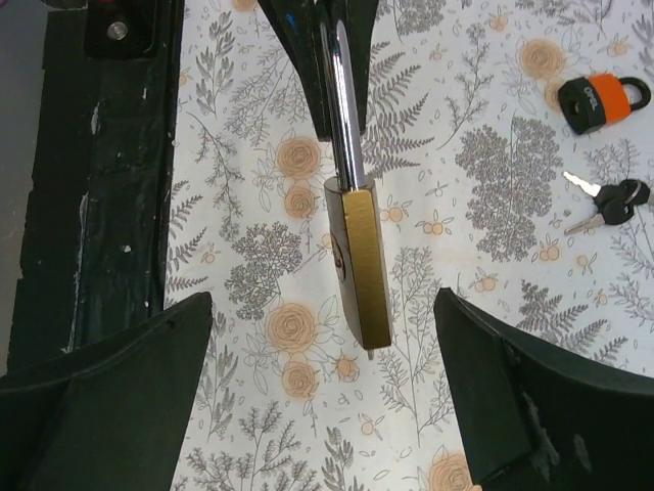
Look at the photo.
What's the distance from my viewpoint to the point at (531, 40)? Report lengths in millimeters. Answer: around 365 mm
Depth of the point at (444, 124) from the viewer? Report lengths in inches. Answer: around 13.9 in
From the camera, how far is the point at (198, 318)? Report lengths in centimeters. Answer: around 13.3 cm
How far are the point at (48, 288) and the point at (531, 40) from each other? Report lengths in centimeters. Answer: around 48.6 cm
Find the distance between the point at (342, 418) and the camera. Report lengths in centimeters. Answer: around 31.2 cm
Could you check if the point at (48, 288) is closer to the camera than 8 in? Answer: nope
